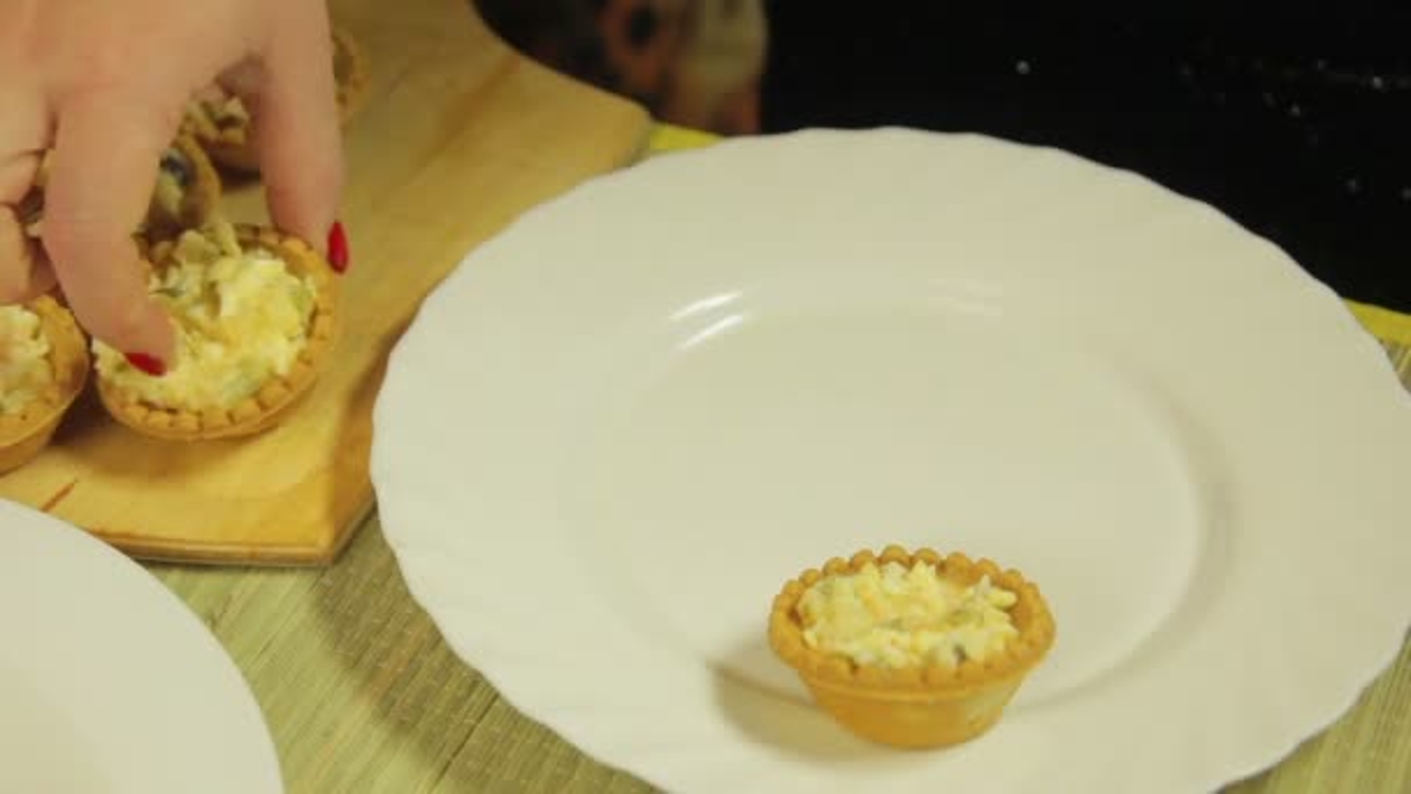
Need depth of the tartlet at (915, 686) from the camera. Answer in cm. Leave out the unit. 51.8
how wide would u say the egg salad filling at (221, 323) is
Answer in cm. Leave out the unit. 5.1
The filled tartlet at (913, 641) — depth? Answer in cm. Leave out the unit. 52.8
